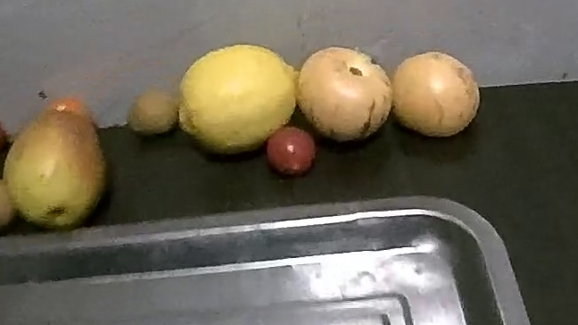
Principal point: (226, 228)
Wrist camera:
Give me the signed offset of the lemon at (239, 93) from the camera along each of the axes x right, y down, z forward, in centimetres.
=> 0.6, -6.7, 30.9
